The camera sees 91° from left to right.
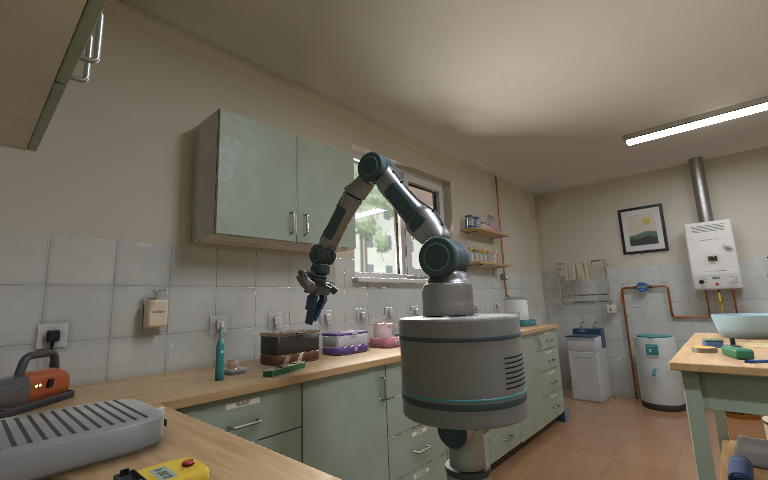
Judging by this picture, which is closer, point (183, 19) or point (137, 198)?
point (137, 198)

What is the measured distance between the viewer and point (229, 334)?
5.951 feet

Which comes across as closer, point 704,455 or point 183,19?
point 704,455

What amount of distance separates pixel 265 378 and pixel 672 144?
3.984 m

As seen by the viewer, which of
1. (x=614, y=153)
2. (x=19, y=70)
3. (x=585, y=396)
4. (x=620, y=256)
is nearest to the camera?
(x=19, y=70)

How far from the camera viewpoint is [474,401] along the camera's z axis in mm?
909

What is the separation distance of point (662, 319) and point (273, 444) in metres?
4.305

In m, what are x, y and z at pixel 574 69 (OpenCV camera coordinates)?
(1.142, -1.022, 2.282)

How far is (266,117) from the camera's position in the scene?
213.7cm

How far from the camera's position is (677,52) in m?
2.157

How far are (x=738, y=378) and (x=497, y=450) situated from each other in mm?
1513

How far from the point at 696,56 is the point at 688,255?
2.325 meters

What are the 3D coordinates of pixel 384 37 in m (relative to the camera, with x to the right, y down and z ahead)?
(0.003, -1.035, 1.946)

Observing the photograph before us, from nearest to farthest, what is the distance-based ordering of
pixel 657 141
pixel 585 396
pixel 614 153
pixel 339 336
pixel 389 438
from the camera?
pixel 389 438 → pixel 339 336 → pixel 657 141 → pixel 614 153 → pixel 585 396

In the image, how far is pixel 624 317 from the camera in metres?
4.232

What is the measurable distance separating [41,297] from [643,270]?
496.7 cm

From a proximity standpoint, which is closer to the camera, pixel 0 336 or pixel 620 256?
pixel 0 336

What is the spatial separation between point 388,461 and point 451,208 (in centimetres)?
227.3

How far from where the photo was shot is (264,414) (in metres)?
1.314

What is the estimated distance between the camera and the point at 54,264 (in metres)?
1.378

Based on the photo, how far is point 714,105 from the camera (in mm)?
2790

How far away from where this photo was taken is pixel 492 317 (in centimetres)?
95.6

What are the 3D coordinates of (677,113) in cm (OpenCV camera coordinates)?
(223.0, -96.1, 289.3)
